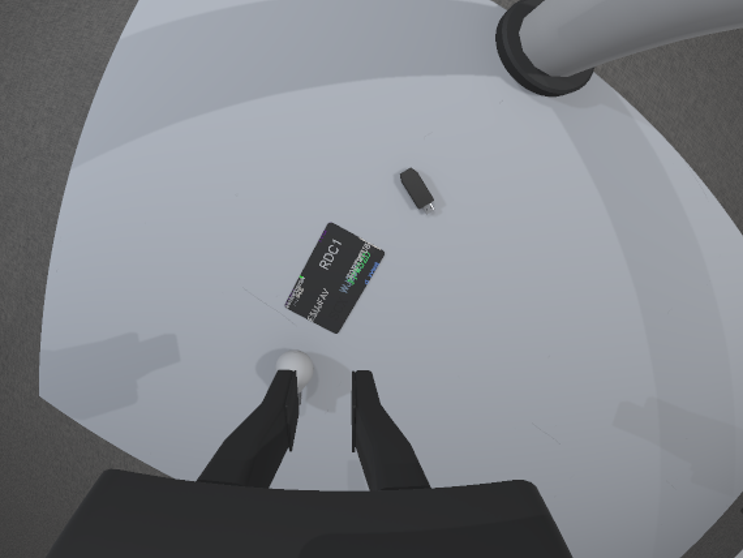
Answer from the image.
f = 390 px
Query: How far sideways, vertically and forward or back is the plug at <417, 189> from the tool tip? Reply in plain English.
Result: 6.6 centimeters to the right, 8.7 centimeters up and 15.5 centimeters forward to get there.
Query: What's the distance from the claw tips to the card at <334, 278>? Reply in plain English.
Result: Distance is 16.6 centimeters.
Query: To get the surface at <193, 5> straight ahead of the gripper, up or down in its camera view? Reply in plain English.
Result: Should be up.
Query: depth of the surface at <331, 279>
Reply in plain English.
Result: Close to 33.0 centimeters.
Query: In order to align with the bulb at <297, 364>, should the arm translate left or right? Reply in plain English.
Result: left
